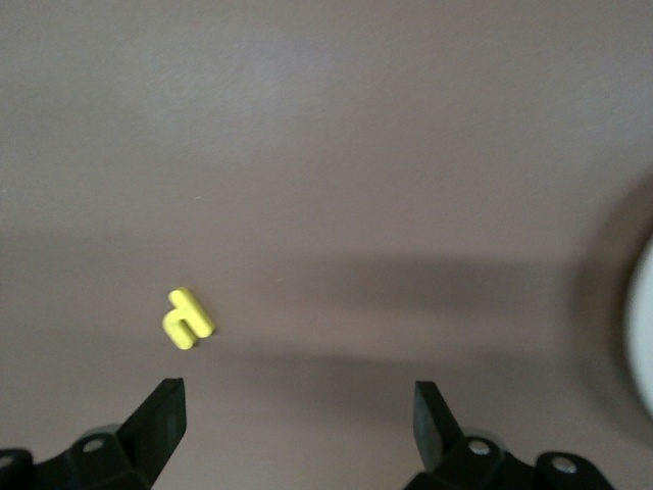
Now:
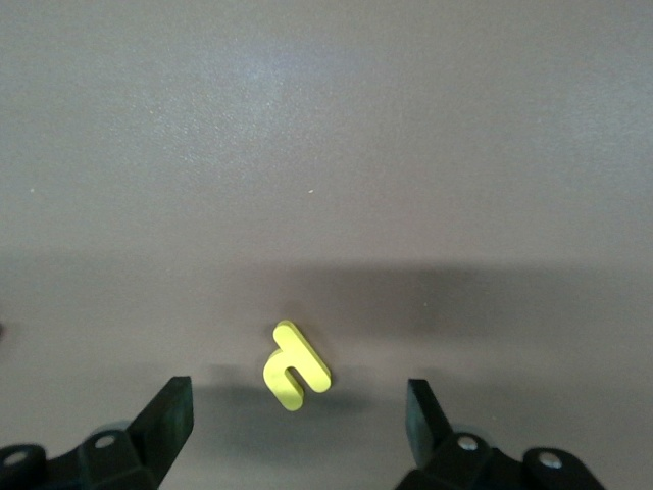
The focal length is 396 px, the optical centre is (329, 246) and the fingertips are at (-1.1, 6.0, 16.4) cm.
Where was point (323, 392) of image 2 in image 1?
[207, 337]
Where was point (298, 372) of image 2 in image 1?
[189, 323]
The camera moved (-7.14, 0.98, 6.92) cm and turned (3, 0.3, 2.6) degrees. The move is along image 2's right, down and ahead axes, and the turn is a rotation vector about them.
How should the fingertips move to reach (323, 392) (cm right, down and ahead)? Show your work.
In image 1: (207, 337)
Lens distortion: small
Without the rotation = (207, 337) rotated by (-3, -0.3, -2.6) degrees = (208, 365)
Shift in x = 208 - 323 = -115 px
Pixels from centre = 208 - 329 = -121 px
Depth = (focal length × move right - pixels from centre × move ahead) / shift = (396 × (-7.14) - (-121) × 6.92) / (-115) = (-2827.44 - (-837.32)) / (-115) = -1990.12 / (-115) = 17.3 cm
Right of the camera = (x - centre x) × depth / focal length = (323 - 329) × 17.3 / 396 = -0.3 cm
Down from the camera = (y - centre y) × depth / focal length = (392 - 246) × 17.3 / 396 = 6.4 cm
From the fingertips = (right, down, depth) - fingertips = (-0.3, 6.4, 17.3) - (-1.1, 6.0, 16.4) = (0.8, 0.4, 0.9) cm
Between the fingers? maybe
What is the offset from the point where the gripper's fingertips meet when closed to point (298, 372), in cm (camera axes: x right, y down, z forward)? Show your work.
In image 1: (189, 323)
Lens distortion: small
Without the rotation = (189, 323) rotated by (-3, -0.3, -2.6) degrees = (189, 351)
Shift in x = 189 - 298 = -109 px
Pixels from centre = 189 - 329 = -140 px
Depth = (focal length × move right - pixels from centre × move ahead) / shift = (396 × (-7.14) - (-140) × 6.92) / (-109) = (-2827.44 - (-968.8)) / (-109) = -1858.64 / (-109) = 17.1 cm
Right of the camera = (x - centre x) × depth / focal length = (298 - 329) × 17.1 / 396 = -1.3 cm
Down from the camera = (y - centre y) × depth / focal length = (372 - 246) × 17.1 / 396 = 5.4 cm
From the fingertips = (right, down, depth) - fingertips = (-1.3, 5.4, 17.1) - (-1.1, 6.0, 16.4) = (-0.2, -0.6, 0.7) cm
Between the fingers? maybe
